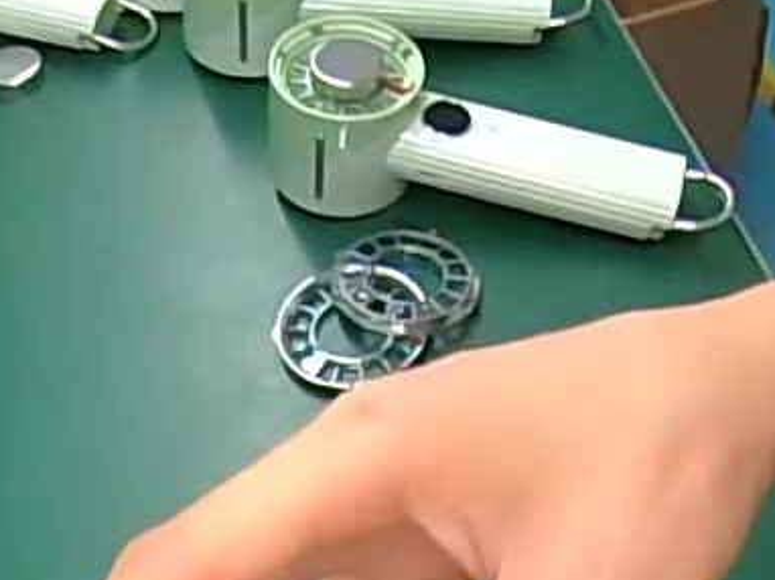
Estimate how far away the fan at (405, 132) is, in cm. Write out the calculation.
Endpoints: (271, 154), (729, 186)
Real size ≈ 19.1 cm
Apparent size = sqrt((729 - 271)^2 + (186 - 154)^2) = 459 px
Focal length ≈ 1230 px
Depth = focal length * real size / apparent size = 1230 * 19.1 / 459 = 51.2 cm
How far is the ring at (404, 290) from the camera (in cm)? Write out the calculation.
Endpoints: (329, 284), (481, 284)
Real size ≈ 6.0 cm
Apparent size = 481 - 329 = 152 px
Depth = focal length * real size / apparent size = 1230 * 6.0 / 152 = 48.6 cm
